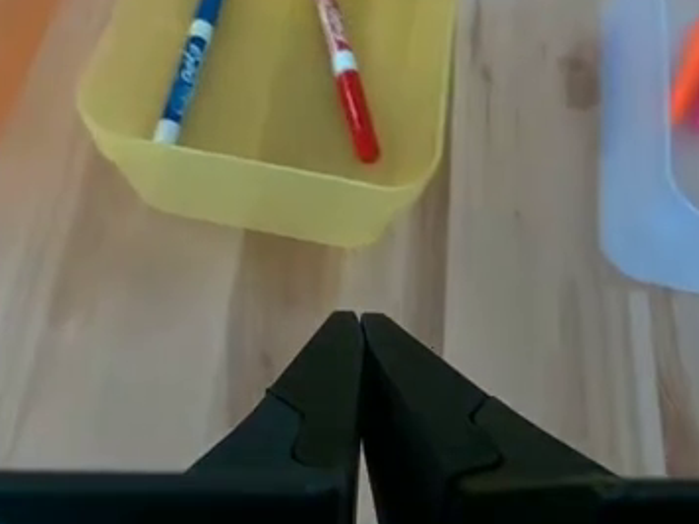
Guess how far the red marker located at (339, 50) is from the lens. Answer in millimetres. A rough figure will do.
approx. 297 mm
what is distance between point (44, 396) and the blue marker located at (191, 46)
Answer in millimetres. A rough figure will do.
approx. 165 mm
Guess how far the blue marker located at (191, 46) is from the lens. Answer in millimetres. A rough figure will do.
approx. 288 mm
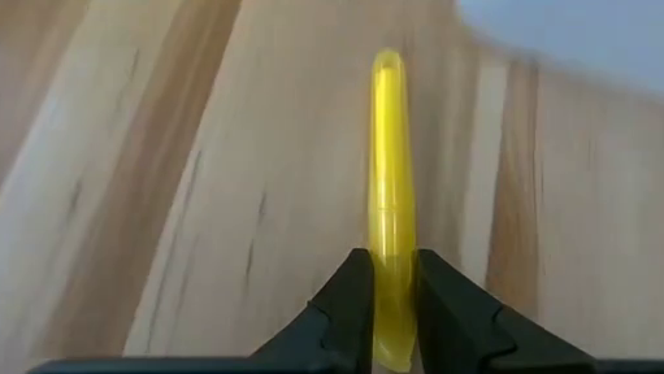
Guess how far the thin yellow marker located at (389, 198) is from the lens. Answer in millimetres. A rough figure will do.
approx. 93 mm
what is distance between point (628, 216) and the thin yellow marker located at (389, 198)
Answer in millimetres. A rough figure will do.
approx. 56 mm
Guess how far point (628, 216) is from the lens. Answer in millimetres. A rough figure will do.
approx. 92 mm
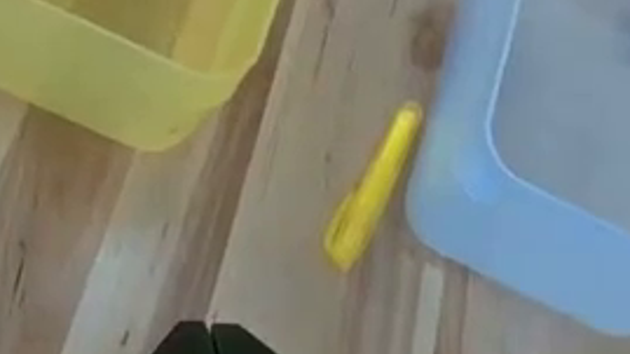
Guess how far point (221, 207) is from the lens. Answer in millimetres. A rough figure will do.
approx. 287 mm
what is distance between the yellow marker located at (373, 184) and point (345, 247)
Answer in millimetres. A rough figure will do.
approx. 32 mm
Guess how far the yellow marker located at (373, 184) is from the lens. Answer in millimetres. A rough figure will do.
approx. 313 mm
